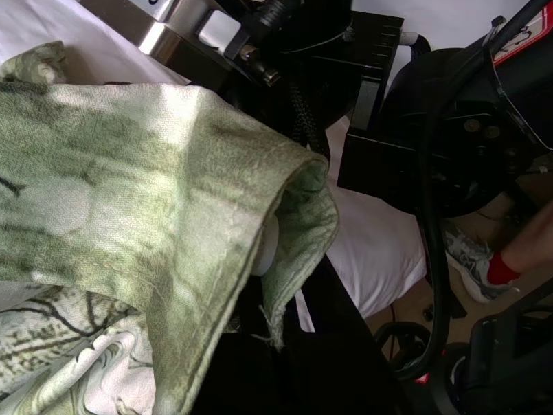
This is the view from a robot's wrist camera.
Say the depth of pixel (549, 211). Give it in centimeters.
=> I'd estimate 147.2 cm.
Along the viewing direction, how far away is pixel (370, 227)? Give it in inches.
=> That's 22.4 in.
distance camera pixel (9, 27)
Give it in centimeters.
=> Looks like 42.1 cm.
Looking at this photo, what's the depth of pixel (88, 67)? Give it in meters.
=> Looks like 0.448 m.
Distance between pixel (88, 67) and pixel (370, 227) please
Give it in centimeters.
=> Roughly 37.8 cm in a straight line.
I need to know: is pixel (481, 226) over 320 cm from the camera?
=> nope
